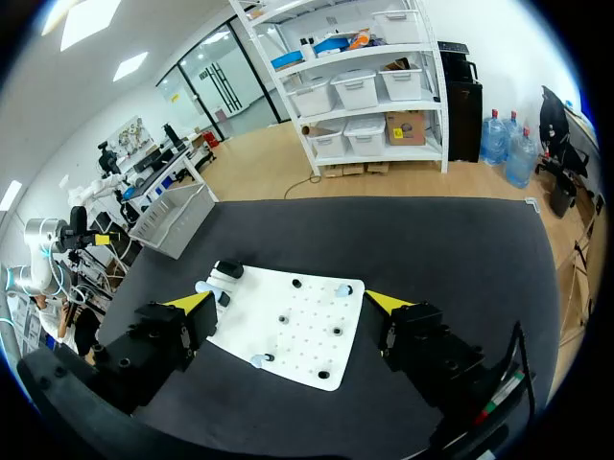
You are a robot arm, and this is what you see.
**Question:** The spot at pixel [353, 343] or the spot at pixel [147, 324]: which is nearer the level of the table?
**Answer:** spot at pixel [353, 343]

